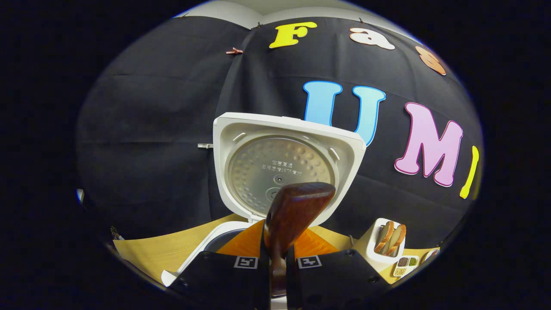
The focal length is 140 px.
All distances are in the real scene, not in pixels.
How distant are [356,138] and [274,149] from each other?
0.417 ft

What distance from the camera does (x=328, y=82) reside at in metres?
0.427

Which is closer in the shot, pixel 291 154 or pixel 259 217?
pixel 291 154

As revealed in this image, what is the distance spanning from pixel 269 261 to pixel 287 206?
0.051m

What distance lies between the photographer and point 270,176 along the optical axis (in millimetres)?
238

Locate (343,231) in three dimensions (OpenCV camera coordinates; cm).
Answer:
(29.9, 36.9, 48.1)

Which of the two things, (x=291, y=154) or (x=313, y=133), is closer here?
(x=313, y=133)

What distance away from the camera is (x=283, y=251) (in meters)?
0.075

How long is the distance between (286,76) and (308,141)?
472 mm

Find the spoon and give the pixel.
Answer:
(292, 211)

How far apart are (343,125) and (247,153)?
404mm

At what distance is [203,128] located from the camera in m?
0.704

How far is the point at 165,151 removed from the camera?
2.183 ft

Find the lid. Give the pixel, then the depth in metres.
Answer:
(284,165), 0.224 metres

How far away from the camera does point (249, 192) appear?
26.3 cm

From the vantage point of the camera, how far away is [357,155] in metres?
0.179

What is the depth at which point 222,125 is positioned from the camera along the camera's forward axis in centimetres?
19.0

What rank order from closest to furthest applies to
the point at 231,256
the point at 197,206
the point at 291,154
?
the point at 231,256, the point at 291,154, the point at 197,206

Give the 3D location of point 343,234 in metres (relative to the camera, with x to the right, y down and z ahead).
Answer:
(0.307, 0.392, 0.481)

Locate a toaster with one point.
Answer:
(385, 241)
